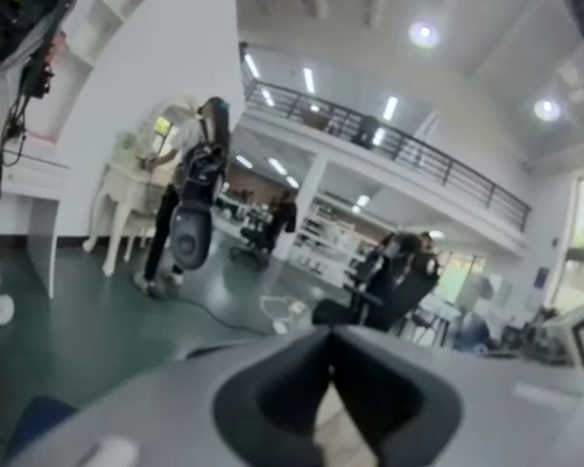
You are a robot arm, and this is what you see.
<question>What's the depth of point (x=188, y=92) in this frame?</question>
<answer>about 1.642 m</answer>
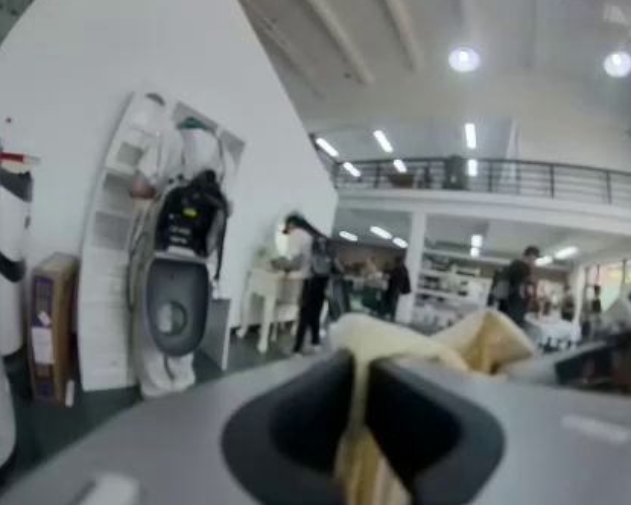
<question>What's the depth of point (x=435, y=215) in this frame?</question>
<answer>about 4.154 m</answer>
